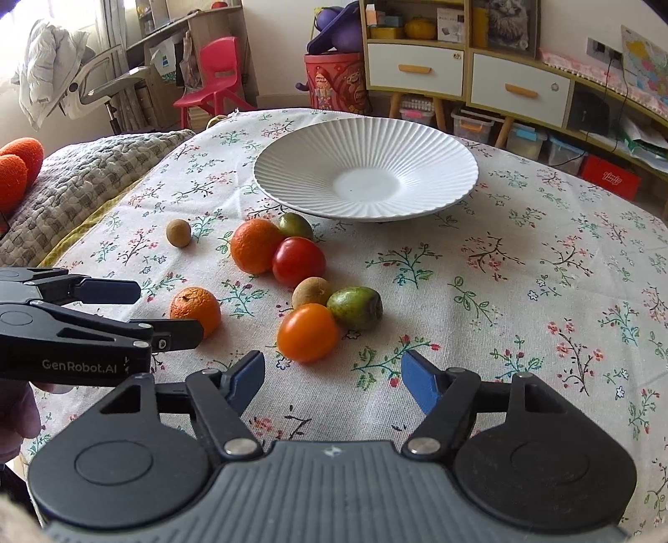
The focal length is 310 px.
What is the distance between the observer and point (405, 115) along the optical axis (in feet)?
3.63

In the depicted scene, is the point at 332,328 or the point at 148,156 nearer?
the point at 332,328

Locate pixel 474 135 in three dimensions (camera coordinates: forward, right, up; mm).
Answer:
(1030, 560, 584)

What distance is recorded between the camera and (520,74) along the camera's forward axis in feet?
2.39

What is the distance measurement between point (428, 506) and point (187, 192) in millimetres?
382

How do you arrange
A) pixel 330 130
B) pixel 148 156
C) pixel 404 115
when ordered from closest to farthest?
pixel 330 130 → pixel 148 156 → pixel 404 115

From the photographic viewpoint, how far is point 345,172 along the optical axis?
31.8 centimetres

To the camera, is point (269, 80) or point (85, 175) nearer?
point (85, 175)

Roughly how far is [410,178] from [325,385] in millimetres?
220

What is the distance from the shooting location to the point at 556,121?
2.548ft

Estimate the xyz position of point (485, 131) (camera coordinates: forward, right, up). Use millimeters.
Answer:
(996, 595, 589)

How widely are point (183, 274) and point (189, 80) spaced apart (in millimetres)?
1604

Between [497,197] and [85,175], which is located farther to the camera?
[85,175]

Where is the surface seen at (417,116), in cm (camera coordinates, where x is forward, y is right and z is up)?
(108.9, 34.5, 67.1)

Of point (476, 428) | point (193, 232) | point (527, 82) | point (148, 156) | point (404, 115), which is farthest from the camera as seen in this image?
point (404, 115)

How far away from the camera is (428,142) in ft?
1.01

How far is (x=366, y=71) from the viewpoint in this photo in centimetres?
99.0

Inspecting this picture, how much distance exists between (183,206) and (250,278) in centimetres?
15.1

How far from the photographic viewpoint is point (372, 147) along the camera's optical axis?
33.0 cm

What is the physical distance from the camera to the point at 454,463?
4.9 centimetres

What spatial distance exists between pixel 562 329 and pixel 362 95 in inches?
50.76

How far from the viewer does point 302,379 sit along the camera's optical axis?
0.576ft

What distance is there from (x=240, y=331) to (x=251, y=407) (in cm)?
5.7
